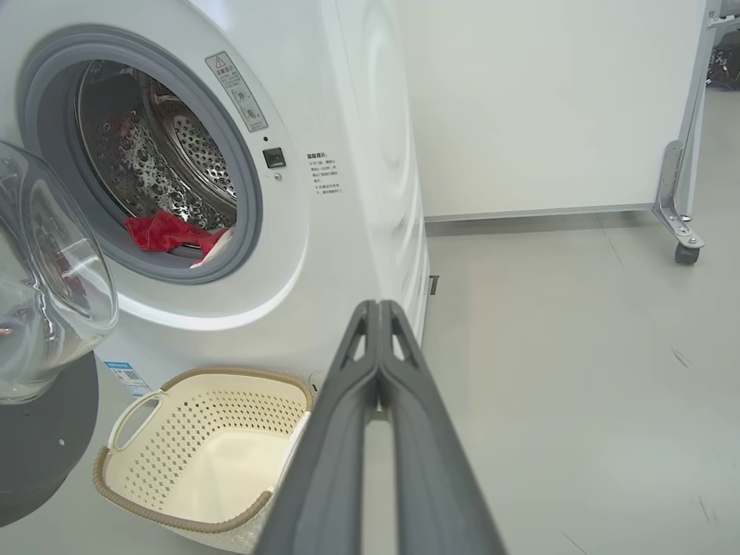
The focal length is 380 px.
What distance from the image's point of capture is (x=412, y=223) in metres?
0.702

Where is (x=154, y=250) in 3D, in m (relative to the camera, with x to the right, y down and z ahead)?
(-0.329, -0.041, 0.568)

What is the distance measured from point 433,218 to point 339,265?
621 mm

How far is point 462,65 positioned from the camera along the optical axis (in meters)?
0.799

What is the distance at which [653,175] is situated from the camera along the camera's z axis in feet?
2.818

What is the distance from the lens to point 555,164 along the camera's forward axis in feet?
2.907

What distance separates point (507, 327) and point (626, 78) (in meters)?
0.543

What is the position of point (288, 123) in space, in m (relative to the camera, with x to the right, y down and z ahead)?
(-0.079, -0.149, 0.374)

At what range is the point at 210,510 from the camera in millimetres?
532

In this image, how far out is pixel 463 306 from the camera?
32.80 inches

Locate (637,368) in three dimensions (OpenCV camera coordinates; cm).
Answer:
(45.1, 15.2, 62.1)

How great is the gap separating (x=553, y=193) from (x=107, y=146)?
915 mm

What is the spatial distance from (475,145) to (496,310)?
38.4 centimetres

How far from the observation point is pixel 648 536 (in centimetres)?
41.7

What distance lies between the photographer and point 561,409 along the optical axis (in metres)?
0.583

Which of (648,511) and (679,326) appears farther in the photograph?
(679,326)

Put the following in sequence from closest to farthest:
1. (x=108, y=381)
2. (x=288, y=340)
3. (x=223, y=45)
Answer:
(x=223, y=45) → (x=288, y=340) → (x=108, y=381)

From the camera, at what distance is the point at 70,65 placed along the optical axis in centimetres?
42.6

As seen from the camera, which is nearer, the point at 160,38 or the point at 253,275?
the point at 160,38

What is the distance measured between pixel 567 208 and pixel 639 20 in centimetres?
38.5

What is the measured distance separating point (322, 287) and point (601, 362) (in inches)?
20.04

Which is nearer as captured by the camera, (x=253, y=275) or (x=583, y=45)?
(x=253, y=275)

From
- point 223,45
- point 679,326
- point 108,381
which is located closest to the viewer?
point 223,45
